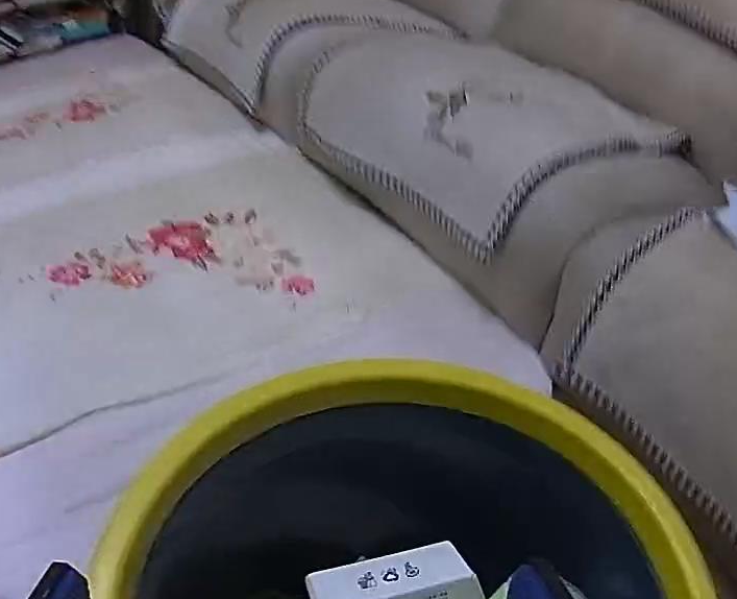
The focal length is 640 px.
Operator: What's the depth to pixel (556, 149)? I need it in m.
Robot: 0.943 metres
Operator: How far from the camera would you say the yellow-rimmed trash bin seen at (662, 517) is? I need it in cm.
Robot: 23.6 centimetres
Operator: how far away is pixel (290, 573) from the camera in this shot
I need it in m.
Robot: 0.280 metres
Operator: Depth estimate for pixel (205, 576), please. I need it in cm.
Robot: 23.1 centimetres
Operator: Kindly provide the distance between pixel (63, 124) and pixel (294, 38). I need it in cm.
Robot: 62.5 centimetres
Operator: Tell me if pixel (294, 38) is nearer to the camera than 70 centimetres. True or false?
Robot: false
